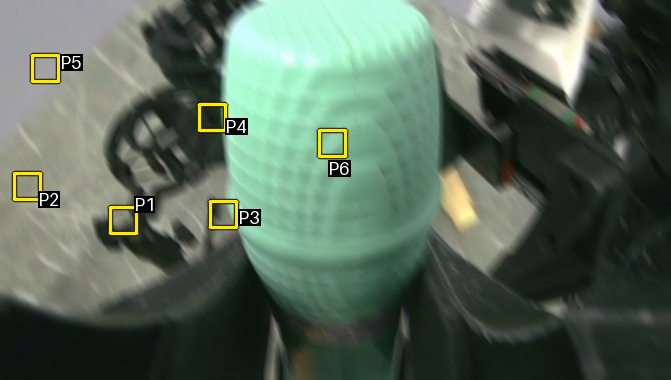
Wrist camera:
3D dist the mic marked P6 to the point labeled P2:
64.2 cm
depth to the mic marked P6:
7.1 cm
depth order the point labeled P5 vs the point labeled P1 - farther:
the point labeled P5
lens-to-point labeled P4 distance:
36.8 cm
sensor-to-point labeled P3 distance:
54.4 cm
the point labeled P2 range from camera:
59.1 cm
